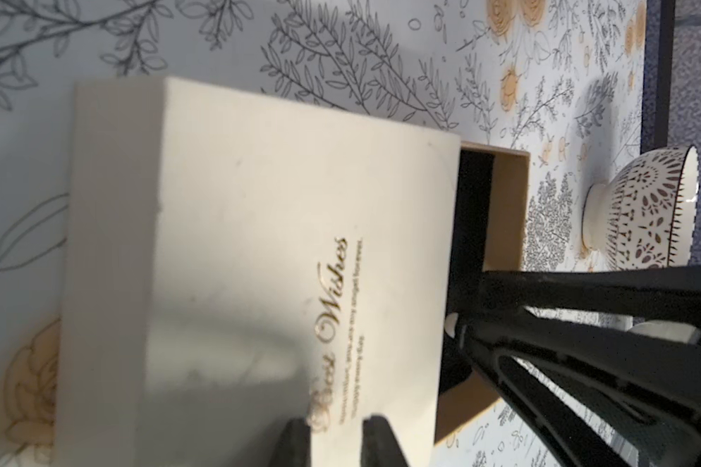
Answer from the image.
**Question:** The box seen at <263, 217> sits on which side of the fingers, left or right?
**Answer:** left

**Question:** Which way, up or down in the wrist camera picture, should the jaws move so they point straight at the box seen at <263, 217>?
**Answer:** up

